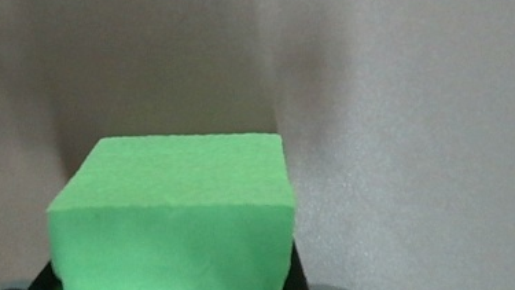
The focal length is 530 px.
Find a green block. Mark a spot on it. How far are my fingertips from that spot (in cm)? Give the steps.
Where the fingertips would meet: at (181, 274), depth ≈ 16.4 cm
Green block: at (172, 226), depth ≈ 11.7 cm
Ahead = object depth - fingertip depth = 11.7 - 16.4 = -4.7 cm
Right of the fingertips ≈ 0.1 cm
Down from the fingertips ≈ -2.9 cm
Distance = √(ahead² + right² + down²) = √((-4.7)² + 0.1² + (-2.9)²) = 5.5 cm
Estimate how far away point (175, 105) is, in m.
0.18
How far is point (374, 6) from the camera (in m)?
0.17
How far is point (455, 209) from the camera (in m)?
0.18
